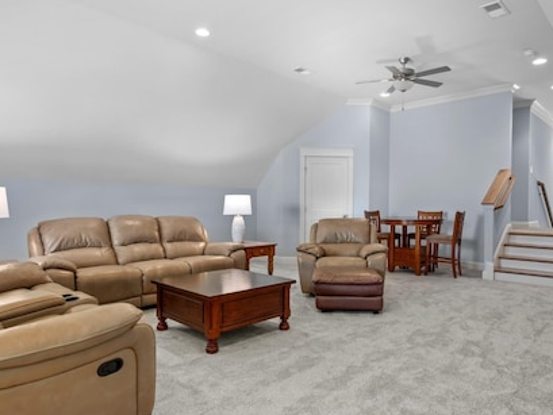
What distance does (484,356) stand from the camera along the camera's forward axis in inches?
110

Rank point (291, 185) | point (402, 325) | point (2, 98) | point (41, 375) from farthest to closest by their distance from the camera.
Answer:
1. point (291, 185)
2. point (2, 98)
3. point (402, 325)
4. point (41, 375)

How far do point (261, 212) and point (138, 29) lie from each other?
4.01 metres

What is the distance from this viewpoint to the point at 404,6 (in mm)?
3779

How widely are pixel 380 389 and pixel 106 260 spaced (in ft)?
10.4

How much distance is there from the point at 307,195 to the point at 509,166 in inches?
131

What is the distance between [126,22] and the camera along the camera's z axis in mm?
4191

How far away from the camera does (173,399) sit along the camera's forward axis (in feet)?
7.39

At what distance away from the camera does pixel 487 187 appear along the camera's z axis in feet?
21.3

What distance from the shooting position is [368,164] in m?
7.20

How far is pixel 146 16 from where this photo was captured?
412 cm

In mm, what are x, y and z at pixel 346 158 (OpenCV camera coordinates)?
(1283, -875, 7295)

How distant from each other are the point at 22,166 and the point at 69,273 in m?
1.95

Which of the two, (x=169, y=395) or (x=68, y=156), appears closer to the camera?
(x=169, y=395)

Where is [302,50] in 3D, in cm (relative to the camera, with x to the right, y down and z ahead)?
(32, -189, 494)

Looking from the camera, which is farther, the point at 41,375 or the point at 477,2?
the point at 477,2

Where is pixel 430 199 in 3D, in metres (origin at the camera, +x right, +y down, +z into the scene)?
(2.78, -0.15, 7.18)

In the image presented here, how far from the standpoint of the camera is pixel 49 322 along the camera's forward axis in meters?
1.72

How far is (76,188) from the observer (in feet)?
18.1

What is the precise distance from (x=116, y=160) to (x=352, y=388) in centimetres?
444

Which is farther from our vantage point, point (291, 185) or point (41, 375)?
point (291, 185)

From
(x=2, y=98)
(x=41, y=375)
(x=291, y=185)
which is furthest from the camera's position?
(x=291, y=185)

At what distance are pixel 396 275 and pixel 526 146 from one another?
383 cm
